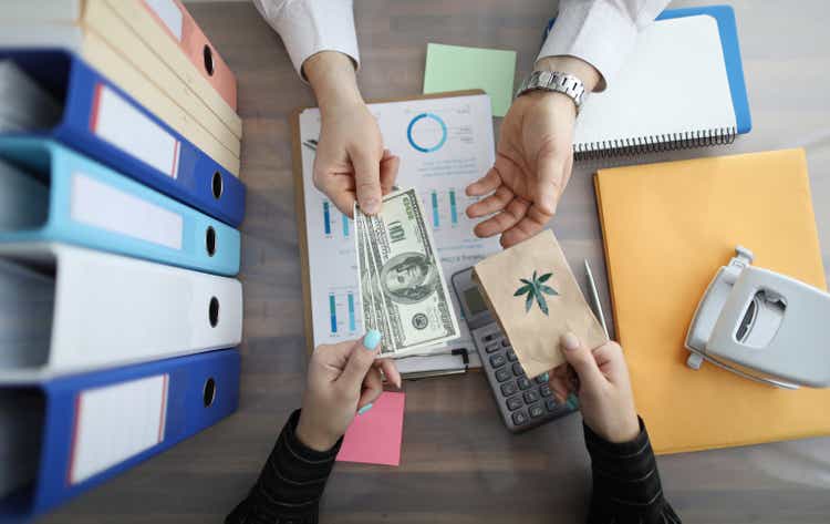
sensor-to-document clipboard at <302, 203> distance	63.1 cm
lens-to-calculator at <505, 365> distance	58.5 cm
viewer distance to the hundred dollar bill at <404, 278>	57.3 cm
farther one between the spiral notebook at <671, 90> and the brown paper envelope at <552, 293>	The spiral notebook
